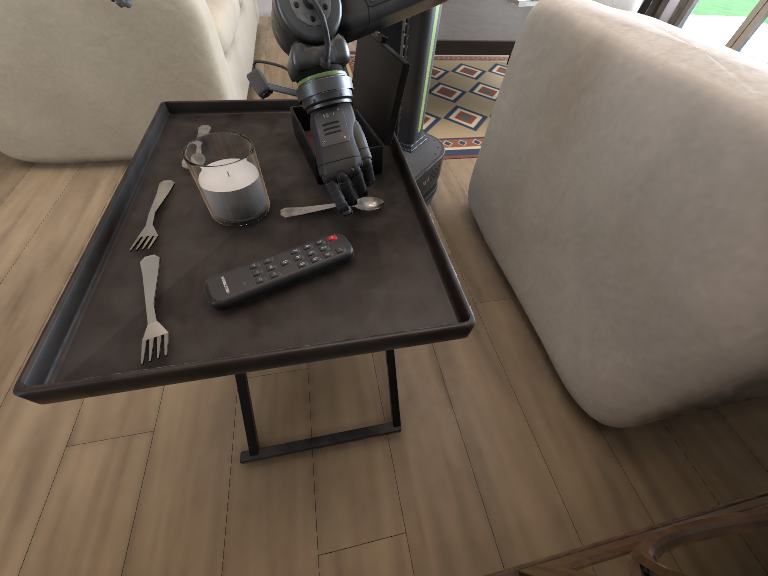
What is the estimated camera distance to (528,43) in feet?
2.701

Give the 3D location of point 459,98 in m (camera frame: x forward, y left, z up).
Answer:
(2.019, -0.497, 1.248)

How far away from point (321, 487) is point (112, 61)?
1.552m

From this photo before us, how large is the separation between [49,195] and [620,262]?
1.940 m

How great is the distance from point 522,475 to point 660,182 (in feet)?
2.238

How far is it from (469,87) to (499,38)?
64.3 cm

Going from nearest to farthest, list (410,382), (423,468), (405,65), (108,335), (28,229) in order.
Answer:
(108,335) → (405,65) → (423,468) → (410,382) → (28,229)

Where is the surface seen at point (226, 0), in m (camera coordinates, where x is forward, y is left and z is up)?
(1.494, 0.767, 1.401)

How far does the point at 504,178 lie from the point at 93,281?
103.6cm

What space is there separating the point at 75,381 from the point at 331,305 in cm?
23.0

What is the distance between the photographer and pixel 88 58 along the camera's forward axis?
1069 mm

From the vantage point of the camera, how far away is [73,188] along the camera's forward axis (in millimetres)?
1256

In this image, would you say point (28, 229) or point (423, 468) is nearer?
point (423, 468)

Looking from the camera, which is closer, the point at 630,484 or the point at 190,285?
the point at 190,285

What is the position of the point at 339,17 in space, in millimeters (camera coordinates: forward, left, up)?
(314, 46, 277)

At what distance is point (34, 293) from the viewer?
95.0cm

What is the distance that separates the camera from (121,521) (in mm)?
638

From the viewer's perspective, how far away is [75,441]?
719 mm

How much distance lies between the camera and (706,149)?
1.565 ft

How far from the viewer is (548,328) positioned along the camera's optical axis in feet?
2.879

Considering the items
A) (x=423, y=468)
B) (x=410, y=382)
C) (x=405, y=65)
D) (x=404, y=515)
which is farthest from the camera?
(x=410, y=382)

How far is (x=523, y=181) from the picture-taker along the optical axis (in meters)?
0.907
